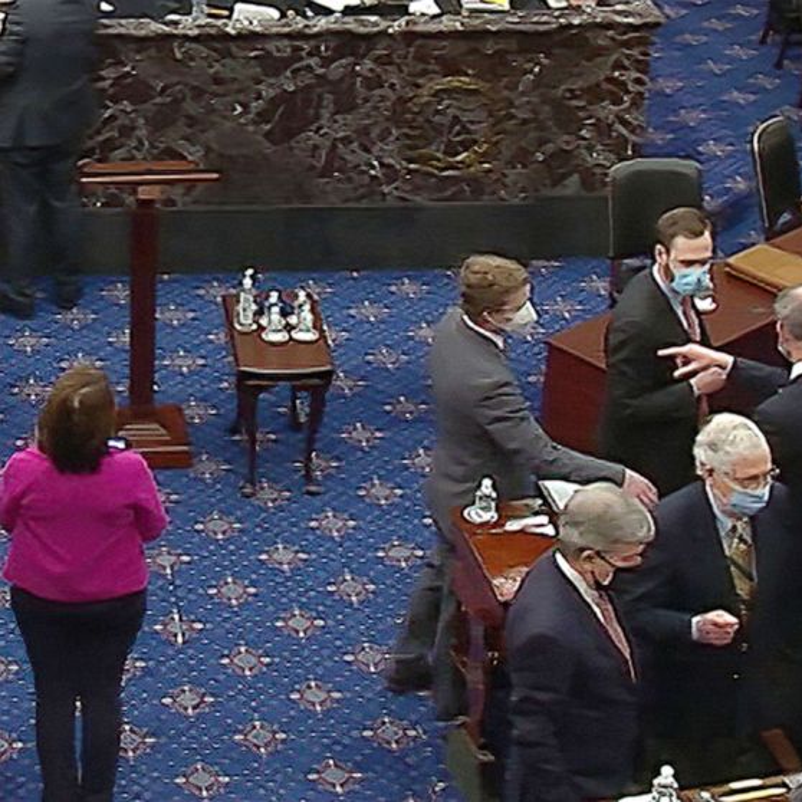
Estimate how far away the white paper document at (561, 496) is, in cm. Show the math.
Edges: (537, 486), (581, 486)
Real size ≈ 12.4 cm
Size in the image = 581 − 537 = 44 px
Focal length ≈ 2340 px
Depth = focal length × real size / size in the image = 2340 × 12.4 / 44 = 659.5 cm
